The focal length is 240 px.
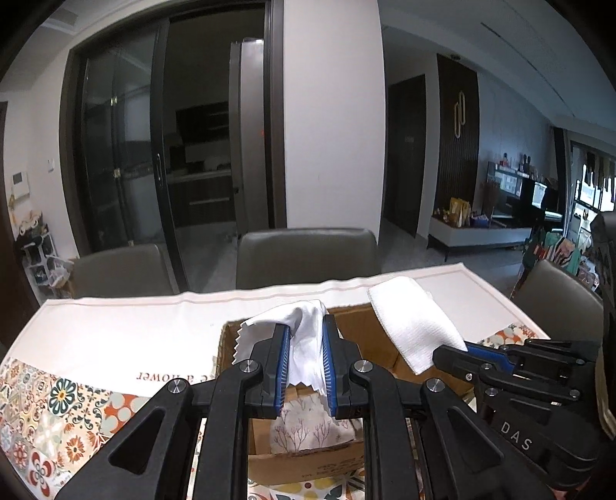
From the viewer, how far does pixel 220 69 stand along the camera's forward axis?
2.268 m

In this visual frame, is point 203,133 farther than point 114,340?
Yes

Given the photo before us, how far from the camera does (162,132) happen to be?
1.042 m

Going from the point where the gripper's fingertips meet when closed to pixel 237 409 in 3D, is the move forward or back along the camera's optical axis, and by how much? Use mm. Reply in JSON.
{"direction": "back", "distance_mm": 75}

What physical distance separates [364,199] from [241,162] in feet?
2.581

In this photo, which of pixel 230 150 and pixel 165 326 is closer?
pixel 165 326

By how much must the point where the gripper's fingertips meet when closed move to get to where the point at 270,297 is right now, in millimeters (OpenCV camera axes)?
(-77, 46, 394)

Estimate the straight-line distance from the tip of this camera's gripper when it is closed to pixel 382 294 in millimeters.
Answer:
63

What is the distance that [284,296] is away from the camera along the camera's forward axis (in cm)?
52.9

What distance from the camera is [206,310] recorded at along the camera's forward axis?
478mm

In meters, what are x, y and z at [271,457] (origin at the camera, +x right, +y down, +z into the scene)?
(-0.021, 0.124, 0.111)

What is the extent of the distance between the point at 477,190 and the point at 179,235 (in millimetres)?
3867

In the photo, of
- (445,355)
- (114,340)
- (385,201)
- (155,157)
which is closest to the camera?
(445,355)

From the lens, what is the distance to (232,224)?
9.951 feet

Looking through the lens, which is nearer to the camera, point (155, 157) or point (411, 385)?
point (411, 385)

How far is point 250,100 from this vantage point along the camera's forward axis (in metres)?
1.129

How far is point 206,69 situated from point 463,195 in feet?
12.195

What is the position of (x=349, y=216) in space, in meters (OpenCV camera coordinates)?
(0.264, -0.270, 1.385)

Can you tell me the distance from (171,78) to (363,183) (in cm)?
318.8

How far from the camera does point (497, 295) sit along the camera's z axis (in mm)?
474

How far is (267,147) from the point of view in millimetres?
1186

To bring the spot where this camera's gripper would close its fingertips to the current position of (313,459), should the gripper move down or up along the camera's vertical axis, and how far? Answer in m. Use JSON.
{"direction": "down", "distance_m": 0.105}

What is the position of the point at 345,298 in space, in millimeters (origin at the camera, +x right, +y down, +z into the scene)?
(90, 81, 520)

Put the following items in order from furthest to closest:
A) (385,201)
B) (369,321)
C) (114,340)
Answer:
(385,201), (114,340), (369,321)

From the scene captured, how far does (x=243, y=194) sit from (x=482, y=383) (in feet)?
5.047

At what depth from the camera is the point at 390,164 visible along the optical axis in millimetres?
3101

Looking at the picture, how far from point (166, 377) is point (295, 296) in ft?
1.061
